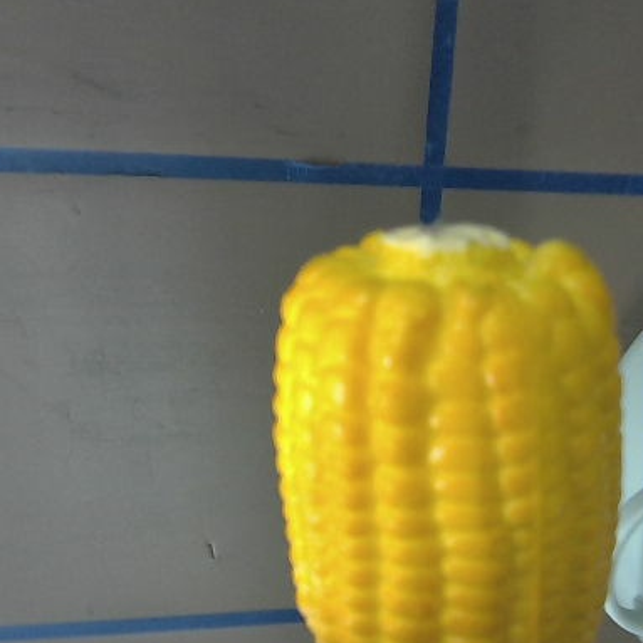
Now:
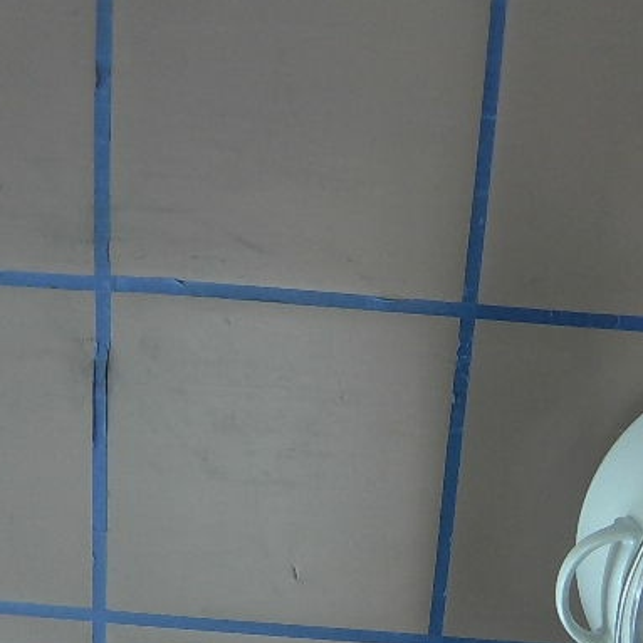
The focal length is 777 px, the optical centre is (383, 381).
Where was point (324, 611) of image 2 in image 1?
[256, 591]
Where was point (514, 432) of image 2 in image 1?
hidden
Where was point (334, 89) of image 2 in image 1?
out of view
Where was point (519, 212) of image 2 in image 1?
[502, 26]
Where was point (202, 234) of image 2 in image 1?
[17, 70]
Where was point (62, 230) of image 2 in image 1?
out of view
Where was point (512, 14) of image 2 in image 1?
out of view
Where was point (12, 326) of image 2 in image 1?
out of view
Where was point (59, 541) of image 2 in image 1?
out of view
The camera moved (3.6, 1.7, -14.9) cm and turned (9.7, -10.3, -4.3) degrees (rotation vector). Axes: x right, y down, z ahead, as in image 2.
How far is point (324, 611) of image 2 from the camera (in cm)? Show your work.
In image 1: (256, 591)
Lens distortion: small
Without the rotation = (256, 591) rotated by (-9.7, 10.3, 4.3) degrees = (372, 730)
Disparity in y = 730 − 611 = 119 px
Pixels from centre = 730 − 381 = 349 px
Depth = (focal length × move down − pixels from centre × move ahead) ÷ disparity = (777 × 1.7 − 349 × (-14.9)) ÷ 119 = (1320.9 − (-5200.1)) ÷ 119 = 6521 ÷ 119 = 54.8 cm
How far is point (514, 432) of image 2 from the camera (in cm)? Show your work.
In image 1: hidden, so can't triangulate
Estimated depth ≈ 52.0 cm
